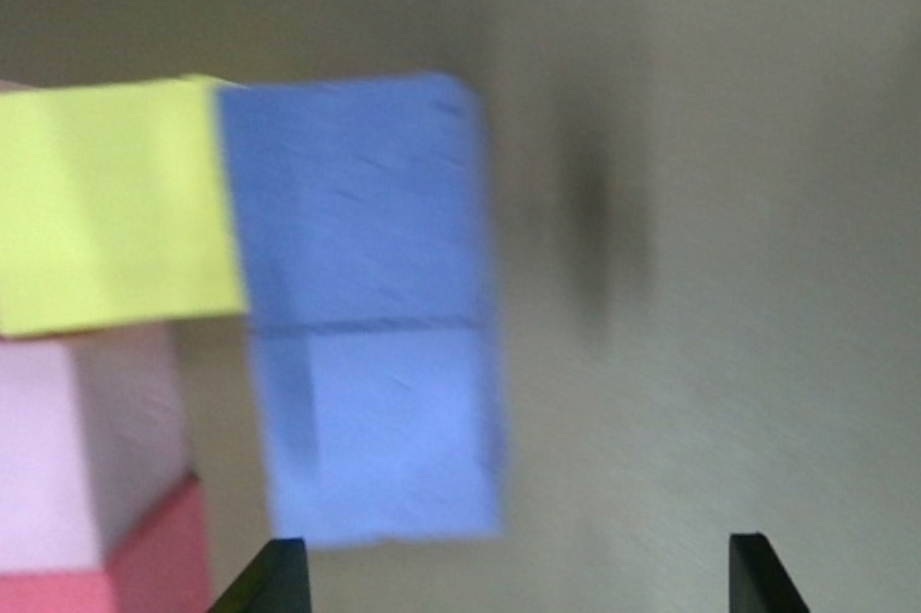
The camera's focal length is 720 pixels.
Is the pink block at (76,414) on the gripper's line, within 5 centimetres? No
how far ahead of the gripper tips is the yellow block at (96,180) along its axis
In cm, please. Number only. 1.9
Would the hand remain short of the pink block at (76,414) following a 5 centimetres forward move along its axis? No
What left-right shift would put the TCP in line with the yellow block at (96,180) in cm? 10.3 to the left
by how far is the yellow block at (96,180) above or below the gripper axis in the wrist cam image
In cm, please. 8.3 up
